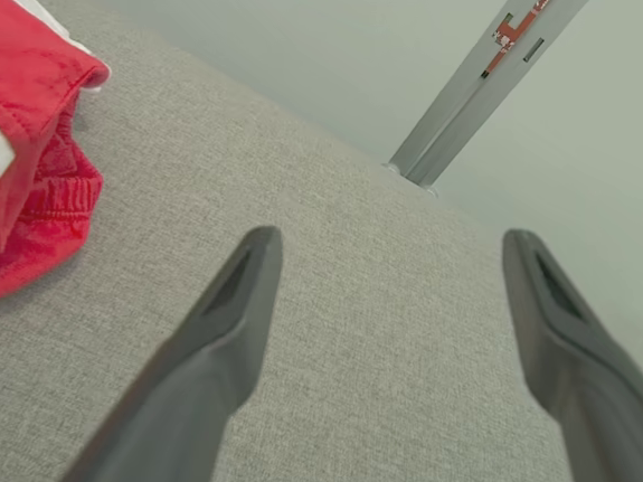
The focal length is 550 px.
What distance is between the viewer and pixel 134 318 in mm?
242

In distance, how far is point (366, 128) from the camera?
0.777 metres

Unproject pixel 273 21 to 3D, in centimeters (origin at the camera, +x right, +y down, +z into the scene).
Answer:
(-6.2, -28.6, 70.5)

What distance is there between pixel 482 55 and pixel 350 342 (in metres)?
0.540

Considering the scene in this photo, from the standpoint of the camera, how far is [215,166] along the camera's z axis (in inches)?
13.58

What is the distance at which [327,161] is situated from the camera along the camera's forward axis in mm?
433

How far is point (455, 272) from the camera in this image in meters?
0.402

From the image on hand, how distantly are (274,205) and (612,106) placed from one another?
23.21 inches

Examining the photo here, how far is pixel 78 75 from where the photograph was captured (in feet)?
0.650

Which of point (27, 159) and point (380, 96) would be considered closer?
point (27, 159)

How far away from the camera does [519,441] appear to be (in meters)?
0.306

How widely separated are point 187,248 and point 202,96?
0.547 feet

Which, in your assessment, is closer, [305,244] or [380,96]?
[305,244]

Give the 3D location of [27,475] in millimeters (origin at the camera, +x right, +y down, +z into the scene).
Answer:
(-96, 77, 188)

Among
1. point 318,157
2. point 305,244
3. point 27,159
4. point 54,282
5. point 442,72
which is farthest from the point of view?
point 442,72

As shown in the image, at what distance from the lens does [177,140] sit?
34.4 centimetres

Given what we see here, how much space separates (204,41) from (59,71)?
1.918 feet

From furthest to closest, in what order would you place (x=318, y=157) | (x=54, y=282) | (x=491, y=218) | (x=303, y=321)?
(x=491, y=218), (x=318, y=157), (x=303, y=321), (x=54, y=282)

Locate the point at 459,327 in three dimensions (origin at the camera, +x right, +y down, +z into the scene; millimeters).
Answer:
(89, 56, 351)

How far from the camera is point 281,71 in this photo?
0.743 metres

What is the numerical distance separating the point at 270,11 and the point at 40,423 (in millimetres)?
617

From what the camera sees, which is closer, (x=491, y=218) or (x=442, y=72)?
(x=442, y=72)
